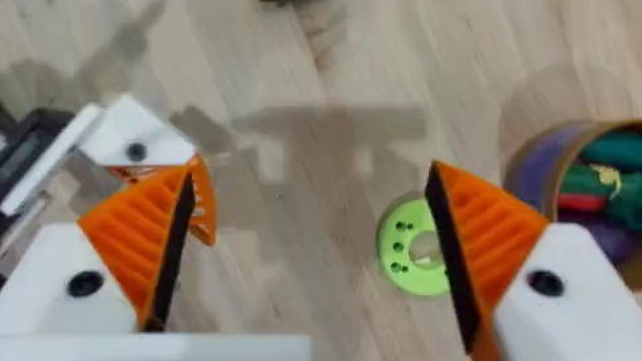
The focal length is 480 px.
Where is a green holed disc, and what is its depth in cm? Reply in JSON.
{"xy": [407, 224], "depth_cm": 44.1}
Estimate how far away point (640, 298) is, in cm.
48.3
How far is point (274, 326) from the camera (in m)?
0.465
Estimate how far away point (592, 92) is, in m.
0.460
